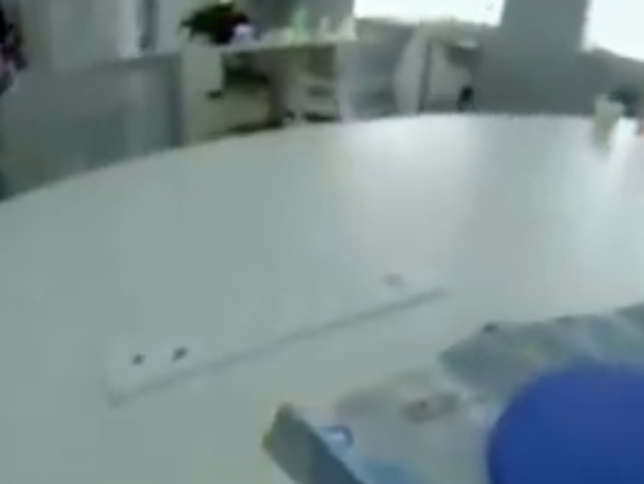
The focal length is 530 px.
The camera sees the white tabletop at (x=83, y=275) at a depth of 52 centimetres.
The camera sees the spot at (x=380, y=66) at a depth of 288 centimetres.
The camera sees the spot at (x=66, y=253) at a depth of 57 centimetres.
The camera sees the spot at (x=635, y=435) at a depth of 14 centimetres.
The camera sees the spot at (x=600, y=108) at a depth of 117 centimetres.
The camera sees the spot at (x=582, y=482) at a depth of 13 centimetres.
